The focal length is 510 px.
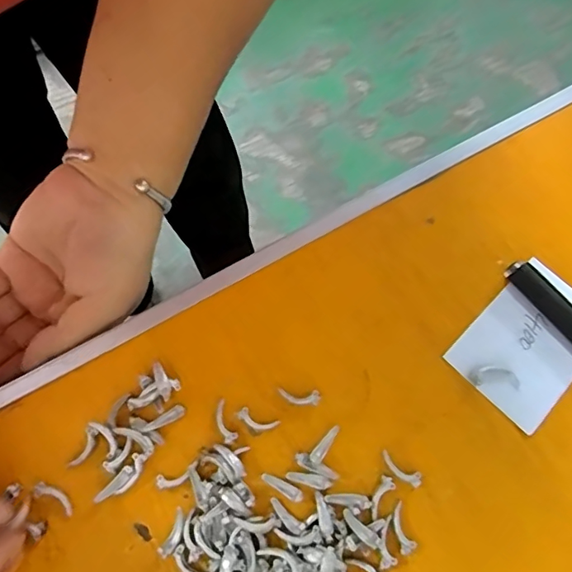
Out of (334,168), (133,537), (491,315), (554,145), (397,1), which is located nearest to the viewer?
(133,537)

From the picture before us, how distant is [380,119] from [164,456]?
3.450 feet

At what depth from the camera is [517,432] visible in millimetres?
235

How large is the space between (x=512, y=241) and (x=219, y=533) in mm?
199

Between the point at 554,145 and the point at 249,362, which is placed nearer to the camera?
the point at 249,362

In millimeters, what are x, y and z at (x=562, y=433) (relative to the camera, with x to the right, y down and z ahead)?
(127, 68, 233)

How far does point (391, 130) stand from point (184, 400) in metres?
1.016

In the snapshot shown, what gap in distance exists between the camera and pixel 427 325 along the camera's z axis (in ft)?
0.827

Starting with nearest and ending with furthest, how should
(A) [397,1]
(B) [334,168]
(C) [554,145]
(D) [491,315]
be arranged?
(D) [491,315], (C) [554,145], (B) [334,168], (A) [397,1]

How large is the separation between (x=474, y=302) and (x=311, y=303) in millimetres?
81

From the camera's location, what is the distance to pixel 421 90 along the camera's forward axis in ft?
3.828

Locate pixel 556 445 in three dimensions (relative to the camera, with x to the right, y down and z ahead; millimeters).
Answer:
(124, 73, 232)

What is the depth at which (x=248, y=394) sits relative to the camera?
0.800 ft

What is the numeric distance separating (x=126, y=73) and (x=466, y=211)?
185mm

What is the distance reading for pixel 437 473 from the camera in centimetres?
23.2

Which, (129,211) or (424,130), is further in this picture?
(424,130)

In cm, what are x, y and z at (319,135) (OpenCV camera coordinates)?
(7.5, -33.5, 112.8)

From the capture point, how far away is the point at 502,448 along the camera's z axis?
9.22 inches

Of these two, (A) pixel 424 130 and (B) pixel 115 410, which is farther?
(A) pixel 424 130

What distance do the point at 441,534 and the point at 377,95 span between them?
3.593ft

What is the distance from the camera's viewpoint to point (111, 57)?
0.800ft

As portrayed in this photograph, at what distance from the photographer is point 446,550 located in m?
0.223

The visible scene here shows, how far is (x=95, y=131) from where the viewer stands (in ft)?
0.815
